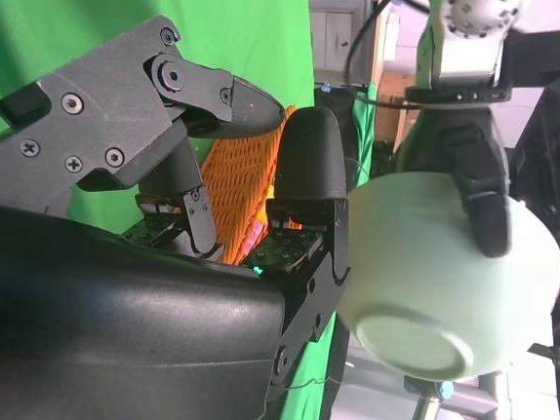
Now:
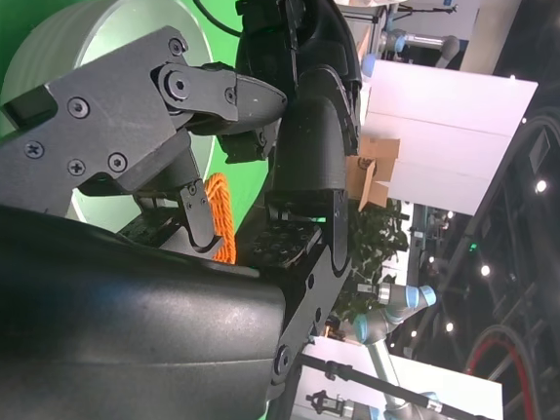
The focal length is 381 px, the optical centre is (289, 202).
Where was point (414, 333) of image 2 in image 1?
hidden
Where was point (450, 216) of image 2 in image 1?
hidden
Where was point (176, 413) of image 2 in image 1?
on the gripper
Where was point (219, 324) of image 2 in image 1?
moved
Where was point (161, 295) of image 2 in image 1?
on the gripper
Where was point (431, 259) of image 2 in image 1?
hidden
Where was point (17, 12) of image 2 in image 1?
out of view
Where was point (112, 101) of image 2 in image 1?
moved
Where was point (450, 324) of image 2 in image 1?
hidden
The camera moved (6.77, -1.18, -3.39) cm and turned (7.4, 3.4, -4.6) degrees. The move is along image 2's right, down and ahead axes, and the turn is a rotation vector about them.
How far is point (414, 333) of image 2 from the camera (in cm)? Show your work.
Same point in image 1: hidden, so can't triangulate
Depth ≈ 518.5 cm
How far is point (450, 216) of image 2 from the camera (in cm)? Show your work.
Same point in image 1: hidden, so can't triangulate
Depth ≈ 534.8 cm
